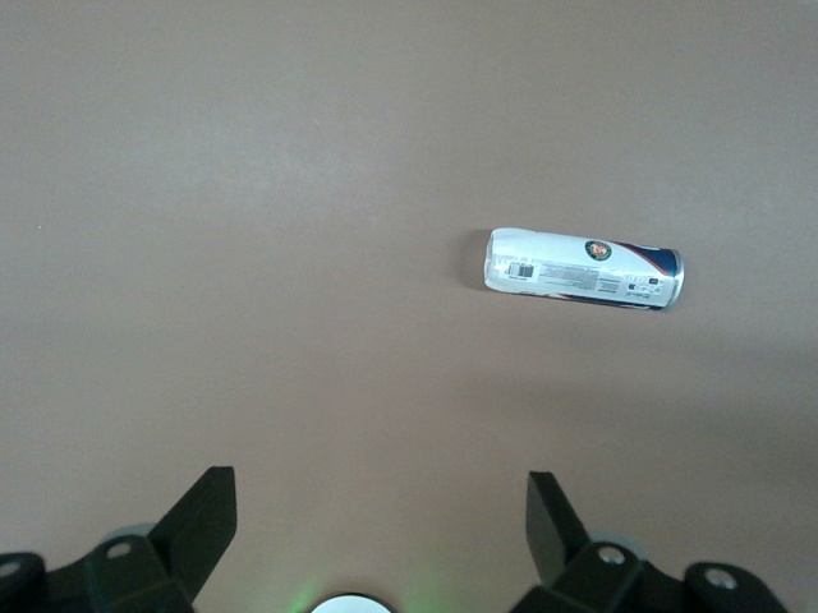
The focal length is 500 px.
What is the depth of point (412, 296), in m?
0.634
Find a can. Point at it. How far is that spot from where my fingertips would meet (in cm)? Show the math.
Where the fingertips would meet: at (381, 499), depth ≈ 16.4 cm
Can: at (584, 267), depth ≈ 54.9 cm
Forward = object depth - fingertip depth = 54.9 - 16.4 = 38.5 cm
Right of the fingertips ≈ 20.1 cm
Down from the fingertips ≈ -11.2 cm
Straight-line distance = sqrt(forward^2 + right^2 + down^2) = sqrt(38.5^2 + 20.1^2 + (-11.2)^2) = 44.9 cm
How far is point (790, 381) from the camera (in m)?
0.637
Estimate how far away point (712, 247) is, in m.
0.615
